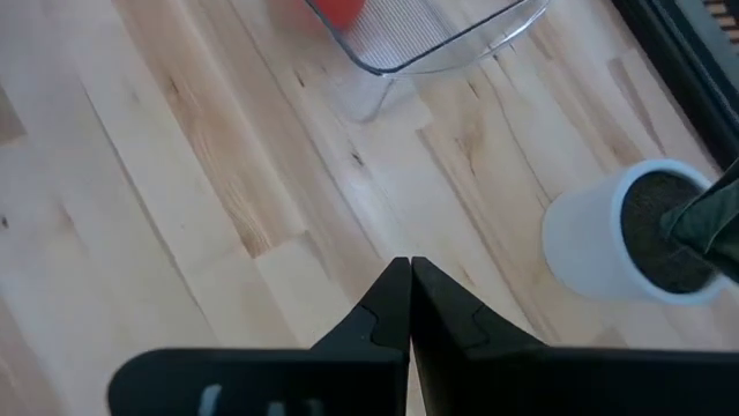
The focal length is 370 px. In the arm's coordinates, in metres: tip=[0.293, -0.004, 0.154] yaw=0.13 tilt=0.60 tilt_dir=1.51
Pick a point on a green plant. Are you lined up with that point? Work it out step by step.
Green plant: at (699, 224)
Going straight down, the gripper lands at: (360, 288)
Gap right in the image ≈ 0.177 m
Gap up in the image ≈ 0.032 m
Image right, in the arm's axes = (cos(yaw), sin(yaw)) = (cos(0.13), sin(0.13)) = (0.992, 0.130)
Image up, in the arm's axes = (-sin(yaw), cos(yaw)) = (-0.130, 0.992)
Move = gap right * image right + gap up * image up = 0.177 * (0.992, 0.130) + 0.032 * (-0.130, 0.992) = (0.171, 0.055) m
New position = tip + move = (0.293, -0.004) + (0.171, 0.055) = (0.464, 0.051) m
Distance to move = sqrt(0.171^2 + 0.055^2) = 0.180 m
Lined up (within 0.02 m)? 0.180 >= 0.02, so no
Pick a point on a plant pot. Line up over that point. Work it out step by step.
Plant pot: at (591, 264)
Going straight down, the gripper lands at: (360, 288)
Gap right in the image ≈ 0.155 m
Gap up in the image ≈ 0.016 m
Image right, in the arm's axes = (cos(yaw), sin(yaw)) = (cos(0.13), sin(0.13)) = (0.992, 0.130)
Image up, in the arm's axes = (-sin(yaw), cos(yaw)) = (-0.130, 0.992)
Move = gap right * image right + gap up * image up = 0.155 * (0.992, 0.130) + 0.016 * (-0.130, 0.992) = (0.152, 0.036) m
New position = tip + move = (0.293, -0.004) + (0.152, 0.036) = (0.445, 0.032) m
Distance to move = sqrt(0.152^2 + 0.036^2) = 0.156 m
Already lined up (within 0.02 m)? 0.156 >= 0.02, so no
